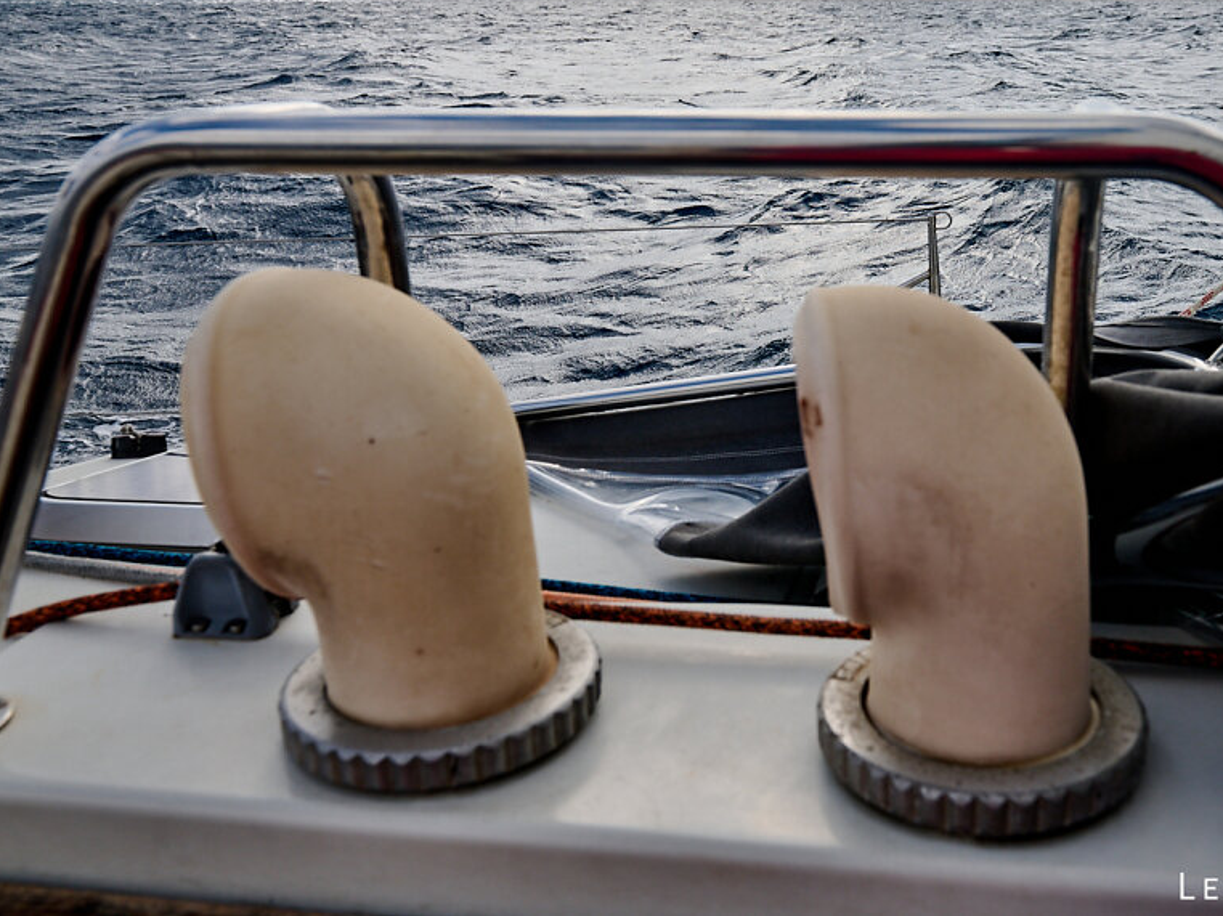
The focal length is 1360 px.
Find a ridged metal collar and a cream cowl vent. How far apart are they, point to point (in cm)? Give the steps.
Ridged metal collar: at (978, 783), depth ≈ 55.4 cm
Cream cowl vent: at (949, 523), depth ≈ 53.9 cm
Gap across the image ≈ 10.9 cm
Depth gap = 55.4 - 53.9 = 1.5 cm
Straight-line distance = sqrt(gap across the image^2 + depth gap^2) = sqrt(10.9^2 + 1.5^2) = 11.0 cm
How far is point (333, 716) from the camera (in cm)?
61.2
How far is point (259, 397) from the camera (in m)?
0.544
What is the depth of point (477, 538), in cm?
58.1
